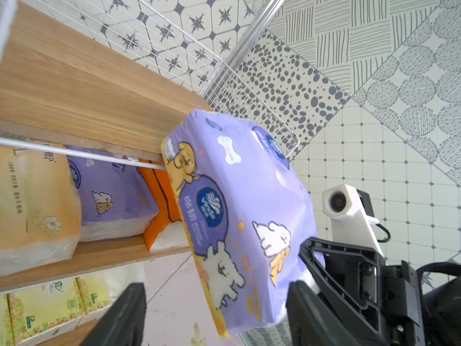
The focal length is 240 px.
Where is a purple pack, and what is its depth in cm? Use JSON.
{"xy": [244, 198], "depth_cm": 15.8}
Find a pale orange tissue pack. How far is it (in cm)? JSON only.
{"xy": [15, 227], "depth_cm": 21.0}
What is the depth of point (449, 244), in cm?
48.5
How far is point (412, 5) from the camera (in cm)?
53.0
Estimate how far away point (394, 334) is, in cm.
18.2
